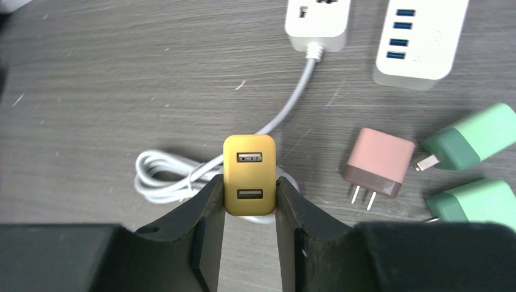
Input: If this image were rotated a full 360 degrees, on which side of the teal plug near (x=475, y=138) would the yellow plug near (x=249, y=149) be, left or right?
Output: Left.
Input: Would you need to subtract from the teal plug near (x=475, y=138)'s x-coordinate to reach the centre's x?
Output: Yes.
